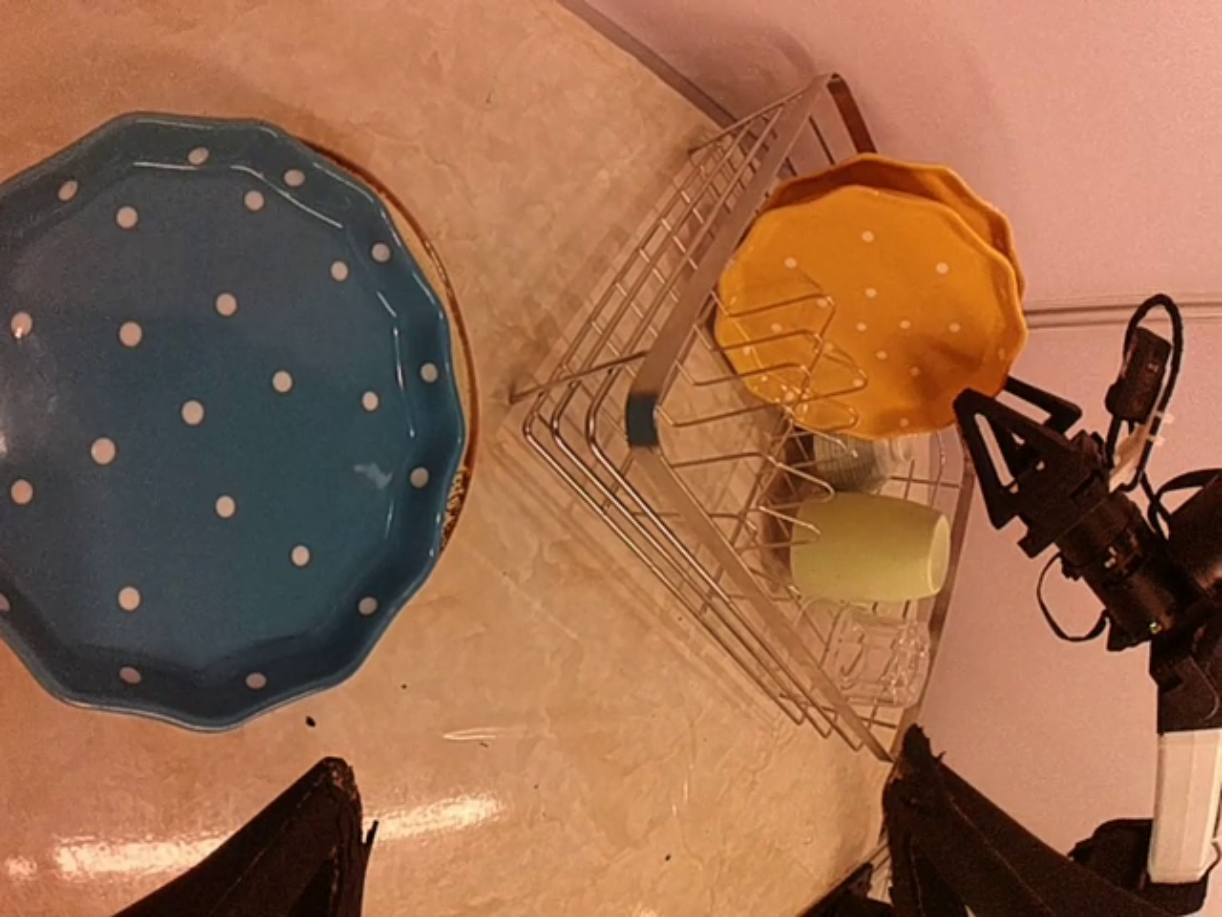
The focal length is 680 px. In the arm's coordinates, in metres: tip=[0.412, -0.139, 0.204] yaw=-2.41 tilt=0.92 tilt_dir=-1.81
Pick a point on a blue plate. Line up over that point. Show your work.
Blue plate: at (231, 411)
Spot straight below the gripper: (266, 622)
Offset right in the picture ~ -0.009 m
Offset up in the picture ~ 0.071 m
Picture right, in the arm's axes = (cos(yaw), sin(yaw)) = (cos(-2.41), sin(-2.41)) = (-0.744, -0.668)
Picture up, in the arm's axes = (-sin(yaw), cos(yaw)) = (0.668, -0.744)
Move = offset right * picture right + offset up * picture up = -0.009 * (-0.744, -0.668) + 0.071 * (0.668, -0.744) = (0.054, -0.047) m
Target = tip + move = (0.412, -0.139) + (0.054, -0.047) = (0.466, -0.186) m
Distance to move = sqrt(0.054**2 + (-0.047)**2) = 0.072 m
Lined up already (within 0.02 m)? 0.072 >= 0.02, so no
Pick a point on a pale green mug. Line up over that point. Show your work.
Pale green mug: at (881, 549)
Spot straight below the gripper: (266, 622)
Offset right in the picture ~ 0.354 m
Offset up in the picture ~ -0.008 m (measured in the arm's xy plane; from this camera angle, the point appears above the landing spot)
Picture right, in the arm's axes = (cos(yaw), sin(yaw)) = (cos(-2.41), sin(-2.41)) = (-0.744, -0.668)
Picture up, in the arm's axes = (-sin(yaw), cos(yaw)) = (0.668, -0.744)
Move = offset right * picture right + offset up * picture up = 0.354 * (-0.744, -0.668) + (-0.008) * (0.668, -0.744) = (-0.269, -0.231) m
Target = tip + move = (0.412, -0.139) + (-0.269, -0.231) = (0.143, -0.370) m
Distance to move = sqrt((-0.269)**2 + (-0.231)**2) = 0.355 m
Lined up already (within 0.02 m)? 0.355 >= 0.02, so no
